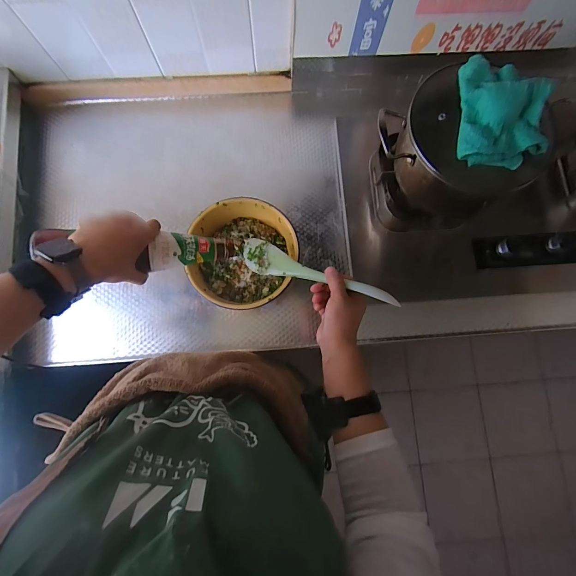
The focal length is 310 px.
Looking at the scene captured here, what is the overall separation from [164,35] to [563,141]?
32.94 inches

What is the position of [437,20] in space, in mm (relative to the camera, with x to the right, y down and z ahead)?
(274, -489, 575)

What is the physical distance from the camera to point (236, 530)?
0.715ft

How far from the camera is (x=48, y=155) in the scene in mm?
705

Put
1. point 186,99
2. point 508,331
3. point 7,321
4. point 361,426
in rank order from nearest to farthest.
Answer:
point 7,321 → point 361,426 → point 508,331 → point 186,99

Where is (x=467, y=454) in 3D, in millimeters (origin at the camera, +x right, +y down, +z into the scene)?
(742, 690, 1302)

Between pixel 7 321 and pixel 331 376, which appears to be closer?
pixel 7 321

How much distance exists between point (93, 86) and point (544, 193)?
1.03 meters

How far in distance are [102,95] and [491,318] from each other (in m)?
0.98

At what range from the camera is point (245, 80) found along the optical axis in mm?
704

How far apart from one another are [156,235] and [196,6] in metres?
0.41

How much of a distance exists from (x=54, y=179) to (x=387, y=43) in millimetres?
756

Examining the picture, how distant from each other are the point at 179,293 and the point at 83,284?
28.6cm

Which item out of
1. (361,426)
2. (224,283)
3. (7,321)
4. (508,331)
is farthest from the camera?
(508,331)

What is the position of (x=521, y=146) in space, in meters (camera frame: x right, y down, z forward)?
(0.325, -0.197, 0.438)

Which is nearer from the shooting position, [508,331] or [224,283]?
[224,283]

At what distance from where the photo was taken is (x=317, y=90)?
2.397ft

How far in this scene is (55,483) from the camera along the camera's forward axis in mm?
221

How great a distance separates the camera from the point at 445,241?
2.493 feet

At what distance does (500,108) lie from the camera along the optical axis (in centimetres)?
42.8

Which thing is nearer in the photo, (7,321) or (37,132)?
(7,321)

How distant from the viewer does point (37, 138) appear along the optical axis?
2.288ft

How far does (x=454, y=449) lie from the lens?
1.30 metres
